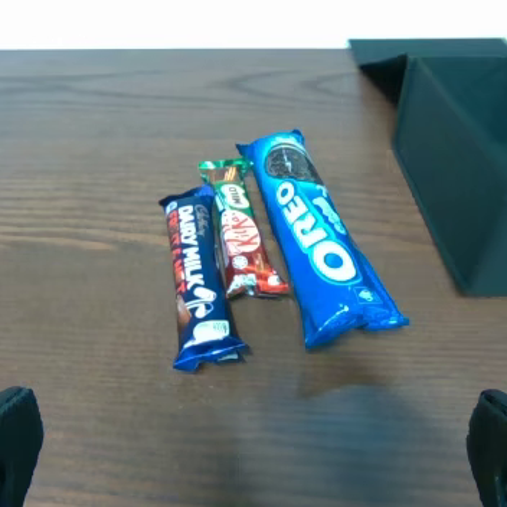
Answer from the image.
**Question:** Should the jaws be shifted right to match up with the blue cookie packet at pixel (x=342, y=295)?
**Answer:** Yes.

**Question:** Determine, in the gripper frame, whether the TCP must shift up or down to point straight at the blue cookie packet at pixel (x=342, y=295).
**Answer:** Down.

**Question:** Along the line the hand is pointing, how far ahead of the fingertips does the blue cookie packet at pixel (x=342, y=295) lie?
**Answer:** 146 mm.

